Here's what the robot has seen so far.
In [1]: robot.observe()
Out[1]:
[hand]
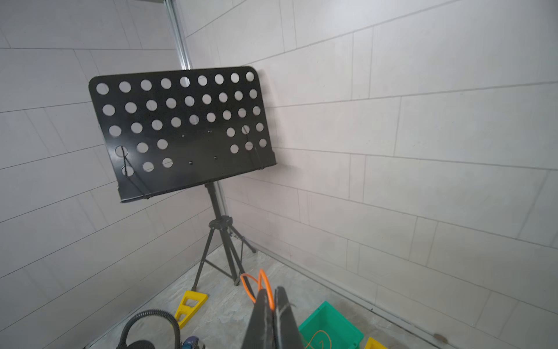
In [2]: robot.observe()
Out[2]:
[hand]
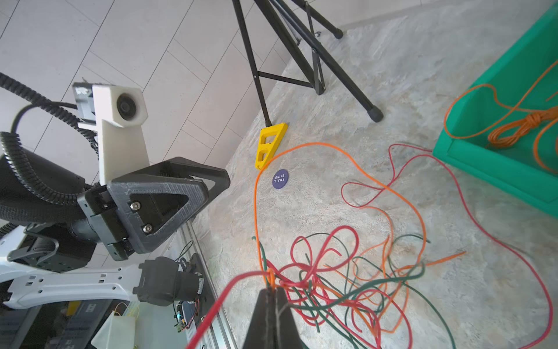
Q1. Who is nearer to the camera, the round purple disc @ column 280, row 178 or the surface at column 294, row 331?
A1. the surface at column 294, row 331

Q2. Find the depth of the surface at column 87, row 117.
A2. about 17.9cm

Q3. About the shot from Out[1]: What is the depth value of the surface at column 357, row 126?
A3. about 45.4cm

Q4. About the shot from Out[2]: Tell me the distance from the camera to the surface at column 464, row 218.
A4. about 23.5cm

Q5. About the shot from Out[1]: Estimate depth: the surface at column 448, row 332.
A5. about 51.3cm

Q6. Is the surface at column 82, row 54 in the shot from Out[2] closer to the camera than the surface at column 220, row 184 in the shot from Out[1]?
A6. yes

